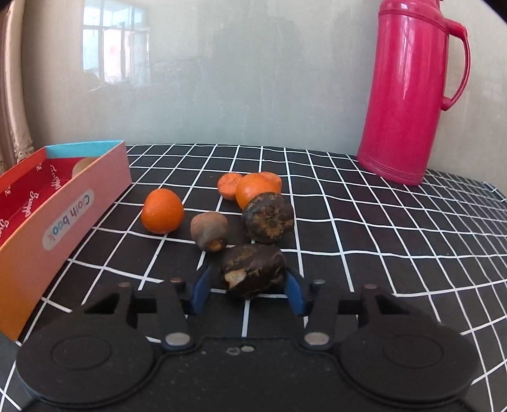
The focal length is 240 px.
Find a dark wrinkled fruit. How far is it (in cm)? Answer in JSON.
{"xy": [268, 215], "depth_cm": 18.7}
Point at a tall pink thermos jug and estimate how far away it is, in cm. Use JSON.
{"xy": [407, 99], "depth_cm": 26.3}
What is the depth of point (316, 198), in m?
0.27
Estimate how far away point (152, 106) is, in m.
0.40
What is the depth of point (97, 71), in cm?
35.3
